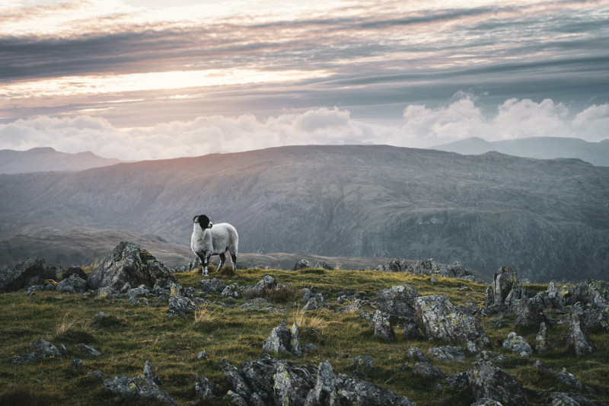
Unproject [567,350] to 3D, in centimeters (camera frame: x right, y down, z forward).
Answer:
(808, 454, 1263)

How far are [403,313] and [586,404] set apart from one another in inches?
390

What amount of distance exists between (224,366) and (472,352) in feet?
26.1

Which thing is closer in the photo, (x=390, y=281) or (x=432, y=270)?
(x=390, y=281)

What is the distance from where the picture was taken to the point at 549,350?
508 inches

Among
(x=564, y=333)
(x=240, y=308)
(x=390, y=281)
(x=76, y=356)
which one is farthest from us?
(x=390, y=281)

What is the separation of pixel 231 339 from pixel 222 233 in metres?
15.4

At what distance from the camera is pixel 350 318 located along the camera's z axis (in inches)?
693

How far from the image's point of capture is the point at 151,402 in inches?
353

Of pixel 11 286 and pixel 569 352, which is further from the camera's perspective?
pixel 11 286

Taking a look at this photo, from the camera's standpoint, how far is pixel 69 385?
31.8 feet

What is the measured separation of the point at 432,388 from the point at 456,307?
5559 mm

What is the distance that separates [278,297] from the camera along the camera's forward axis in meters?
21.5

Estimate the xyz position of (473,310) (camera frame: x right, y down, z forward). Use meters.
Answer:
(8.35, 5.32, 20.36)

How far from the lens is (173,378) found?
34.9 feet

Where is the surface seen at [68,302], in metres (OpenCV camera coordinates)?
(-10.54, 4.46, 18.39)

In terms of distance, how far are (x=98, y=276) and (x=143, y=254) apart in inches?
99.4

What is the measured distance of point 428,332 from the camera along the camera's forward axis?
1468 cm

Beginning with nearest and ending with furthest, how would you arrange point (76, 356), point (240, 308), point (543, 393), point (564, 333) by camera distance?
point (543, 393)
point (76, 356)
point (564, 333)
point (240, 308)

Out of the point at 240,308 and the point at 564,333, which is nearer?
the point at 564,333

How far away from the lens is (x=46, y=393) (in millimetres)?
8984

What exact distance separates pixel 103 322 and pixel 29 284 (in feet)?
33.8

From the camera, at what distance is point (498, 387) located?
30.6 ft
